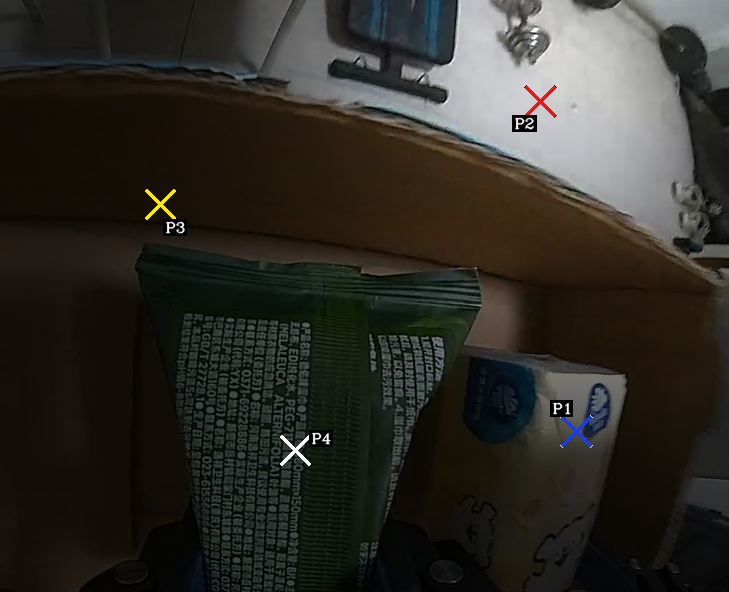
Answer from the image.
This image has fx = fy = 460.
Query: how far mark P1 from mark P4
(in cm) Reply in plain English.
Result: That's roughly 8.9 centimetres.
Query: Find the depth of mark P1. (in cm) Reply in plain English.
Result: About 12.6 centimetres from the camera.
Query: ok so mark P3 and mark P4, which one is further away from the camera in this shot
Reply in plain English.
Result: It's mark P3.
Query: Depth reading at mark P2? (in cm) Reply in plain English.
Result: It's about 127.0 centimetres away.
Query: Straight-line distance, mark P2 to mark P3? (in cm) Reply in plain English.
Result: My estimate is 141.8 centimetres.
